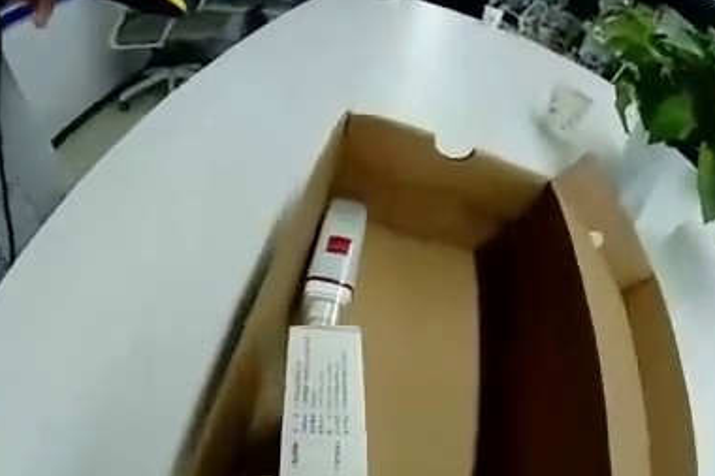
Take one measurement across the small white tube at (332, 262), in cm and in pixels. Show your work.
Real size ≈ 2.7 cm
Opposite edges: (312, 259), (357, 267)
Size in the image = √((357 - 312)² + (267 - 259)²) = 46 px
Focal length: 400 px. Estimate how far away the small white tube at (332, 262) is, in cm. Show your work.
Distance from the camera = focal length · real size / size in the image = 400 · 2.7 / 46 = 23.5 cm
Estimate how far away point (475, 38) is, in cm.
87.4
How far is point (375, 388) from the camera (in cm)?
22.2
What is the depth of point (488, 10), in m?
1.06
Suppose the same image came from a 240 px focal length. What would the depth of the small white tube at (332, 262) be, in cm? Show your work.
Distance from the camera = focal length · real size / size in the image = 240 · 2.7 / 46 = 14.1 cm
